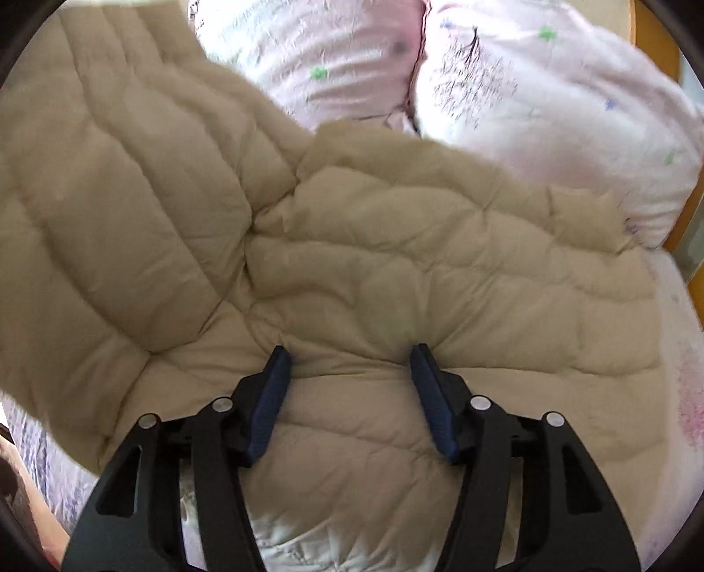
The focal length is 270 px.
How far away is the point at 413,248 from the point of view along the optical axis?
110 mm

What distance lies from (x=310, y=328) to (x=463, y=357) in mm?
65

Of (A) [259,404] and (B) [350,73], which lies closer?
(A) [259,404]

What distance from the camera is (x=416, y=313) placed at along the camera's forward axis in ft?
0.346

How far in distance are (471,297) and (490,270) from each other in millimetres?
17

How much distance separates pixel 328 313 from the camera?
0.360 feet

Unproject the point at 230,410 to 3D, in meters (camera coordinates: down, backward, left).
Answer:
(0.035, -0.067, 0.035)

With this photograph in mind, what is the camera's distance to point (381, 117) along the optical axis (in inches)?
12.19

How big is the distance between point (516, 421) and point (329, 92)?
37.2 cm

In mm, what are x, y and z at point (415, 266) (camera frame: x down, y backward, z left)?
(-9, -109, -27)

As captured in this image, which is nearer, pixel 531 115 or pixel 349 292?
pixel 349 292

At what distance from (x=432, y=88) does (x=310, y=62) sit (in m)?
0.165

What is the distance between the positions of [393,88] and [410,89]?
0.091 feet

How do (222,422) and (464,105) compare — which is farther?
(464,105)

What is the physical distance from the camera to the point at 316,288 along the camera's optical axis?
0.367 feet

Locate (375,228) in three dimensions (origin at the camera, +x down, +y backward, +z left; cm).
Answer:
(-2.5, -11.0, -1.0)

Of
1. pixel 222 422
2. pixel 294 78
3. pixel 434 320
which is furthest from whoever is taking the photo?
pixel 294 78

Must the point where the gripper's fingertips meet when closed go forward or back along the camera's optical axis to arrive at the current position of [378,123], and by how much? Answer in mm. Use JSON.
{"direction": "forward", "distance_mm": 182}

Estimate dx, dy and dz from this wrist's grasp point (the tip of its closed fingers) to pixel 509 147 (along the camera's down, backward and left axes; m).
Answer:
(-0.213, -0.131, -0.196)

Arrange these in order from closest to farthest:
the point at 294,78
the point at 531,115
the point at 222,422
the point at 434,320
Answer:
the point at 222,422 < the point at 434,320 < the point at 531,115 < the point at 294,78

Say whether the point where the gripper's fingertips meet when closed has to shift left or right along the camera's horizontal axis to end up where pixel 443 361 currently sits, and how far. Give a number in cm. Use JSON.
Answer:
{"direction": "right", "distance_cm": 3.8}

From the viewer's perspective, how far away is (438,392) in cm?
7.9

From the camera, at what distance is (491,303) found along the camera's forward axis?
102mm

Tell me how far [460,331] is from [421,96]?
0.337 metres

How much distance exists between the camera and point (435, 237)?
10.9 cm

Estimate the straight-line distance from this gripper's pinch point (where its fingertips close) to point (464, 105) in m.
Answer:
0.329

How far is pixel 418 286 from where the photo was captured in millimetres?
107
